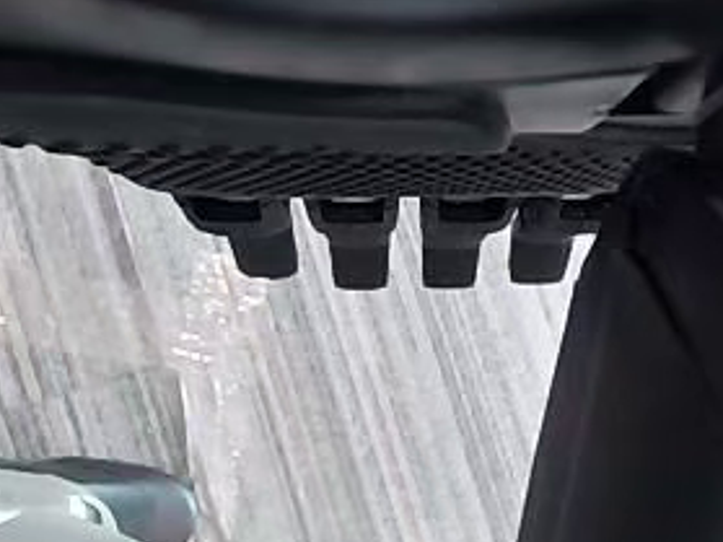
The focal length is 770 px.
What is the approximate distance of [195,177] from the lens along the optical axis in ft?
0.316

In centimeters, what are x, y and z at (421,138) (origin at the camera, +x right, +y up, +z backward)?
(0.6, 1.2, -7.2)

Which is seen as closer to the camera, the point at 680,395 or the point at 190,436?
the point at 680,395

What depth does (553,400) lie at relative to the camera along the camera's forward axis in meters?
0.074

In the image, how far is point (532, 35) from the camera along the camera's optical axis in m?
0.055

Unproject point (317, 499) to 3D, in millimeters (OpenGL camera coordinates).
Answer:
(-33, -172, -569)

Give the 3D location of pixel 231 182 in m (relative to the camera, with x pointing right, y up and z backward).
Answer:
(-0.016, 0.011, -0.099)

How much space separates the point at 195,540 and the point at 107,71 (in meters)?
0.528

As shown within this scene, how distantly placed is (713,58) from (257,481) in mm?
542

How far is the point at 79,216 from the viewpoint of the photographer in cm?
56.2

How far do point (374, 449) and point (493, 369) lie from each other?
0.385 feet

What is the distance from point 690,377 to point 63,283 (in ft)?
1.816

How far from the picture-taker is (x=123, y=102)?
6.8 cm

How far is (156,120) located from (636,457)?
1.97 inches

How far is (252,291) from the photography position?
1.883 ft

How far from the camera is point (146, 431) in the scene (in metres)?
0.548

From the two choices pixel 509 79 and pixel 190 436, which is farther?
pixel 190 436

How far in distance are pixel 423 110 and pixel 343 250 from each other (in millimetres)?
80

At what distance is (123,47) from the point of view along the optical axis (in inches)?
2.39

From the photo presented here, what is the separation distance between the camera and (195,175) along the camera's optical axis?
9.5cm

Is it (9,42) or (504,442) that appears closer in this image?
(9,42)
